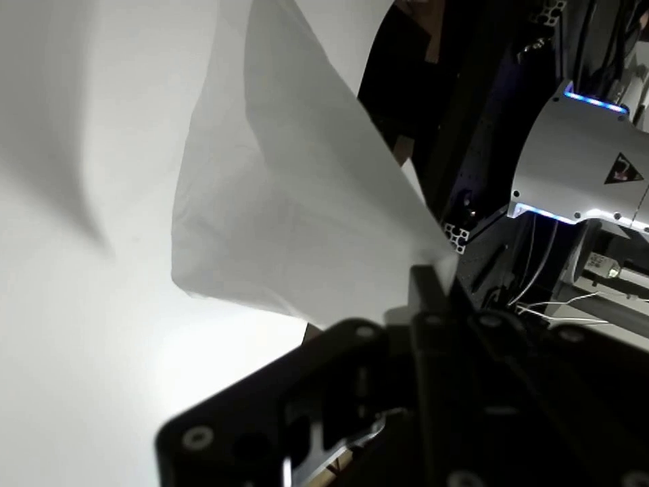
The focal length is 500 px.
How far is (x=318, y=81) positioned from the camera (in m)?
0.168

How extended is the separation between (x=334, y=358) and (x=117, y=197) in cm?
24.9

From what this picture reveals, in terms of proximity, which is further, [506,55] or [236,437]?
[506,55]

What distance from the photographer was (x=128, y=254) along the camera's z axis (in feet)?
1.102

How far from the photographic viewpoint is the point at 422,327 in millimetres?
123

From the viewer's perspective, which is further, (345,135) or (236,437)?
(345,135)

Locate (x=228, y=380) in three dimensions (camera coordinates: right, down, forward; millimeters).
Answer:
(-92, 132, 481)

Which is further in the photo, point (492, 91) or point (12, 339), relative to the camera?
point (492, 91)

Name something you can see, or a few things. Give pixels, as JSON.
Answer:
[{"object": "tissue", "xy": [296, 203]}]

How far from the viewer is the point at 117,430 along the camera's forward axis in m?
0.390

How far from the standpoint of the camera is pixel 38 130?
264 millimetres

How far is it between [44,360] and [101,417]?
0.257 ft

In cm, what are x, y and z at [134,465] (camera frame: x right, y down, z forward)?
(-3.0, 3.6, 8.1)

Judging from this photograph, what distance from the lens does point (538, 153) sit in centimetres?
65.1

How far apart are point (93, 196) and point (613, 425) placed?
294 millimetres

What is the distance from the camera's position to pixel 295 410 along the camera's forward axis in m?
0.097

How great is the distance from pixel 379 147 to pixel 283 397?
9.7 cm

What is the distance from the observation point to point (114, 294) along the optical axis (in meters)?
0.341
